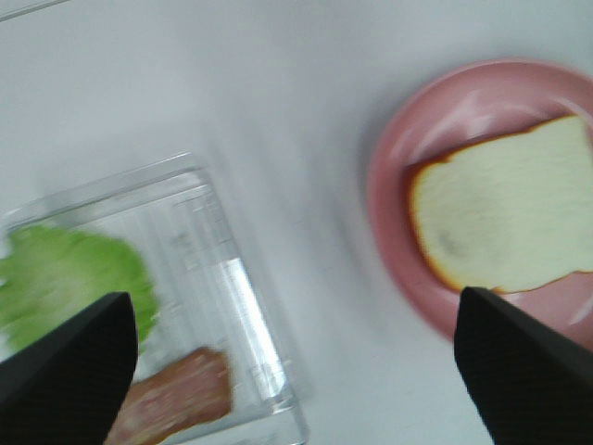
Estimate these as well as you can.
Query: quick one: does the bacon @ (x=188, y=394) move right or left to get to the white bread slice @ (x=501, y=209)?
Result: right
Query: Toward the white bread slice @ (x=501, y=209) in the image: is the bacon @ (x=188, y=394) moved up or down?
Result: up
